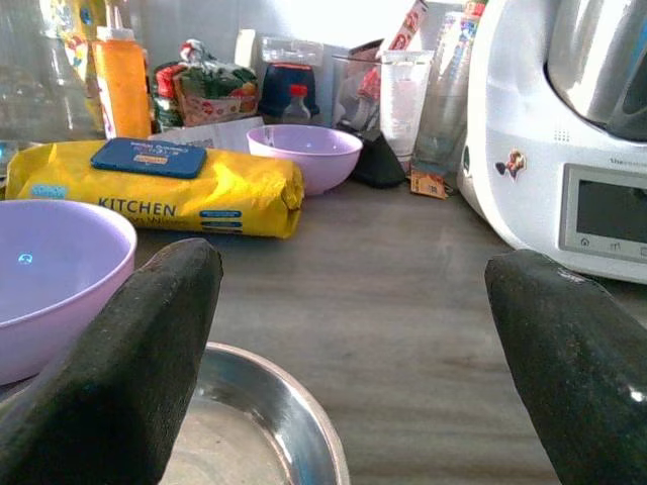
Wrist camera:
Which of these two is further from the camera: the spot at x=402, y=74, the spot at x=552, y=146?
[A] the spot at x=402, y=74 [B] the spot at x=552, y=146
A
Which of these two is further from the camera: the spot at x=353, y=355, the spot at x=339, y=220?
[A] the spot at x=339, y=220 [B] the spot at x=353, y=355
A
Which of these two is further from the camera: the spot at x=562, y=72, the spot at x=246, y=41?
[A] the spot at x=246, y=41 [B] the spot at x=562, y=72
A
Estimate the real-world distance between the spot at x=353, y=355 and the spot at x=95, y=93.
[A] 0.536 m [B] 0.159 m [C] 0.292 m
A
How far does the spot at x=95, y=93 lie from the point of view of this shot?
[A] 2.295 m [B] 0.285 m [C] 0.571 m [D] 1.145 m
C
Distance from the spot at x=246, y=41 to the spot at x=402, y=74?
[A] 0.225 m [B] 0.064 m [C] 0.120 m [D] 0.421 m
A
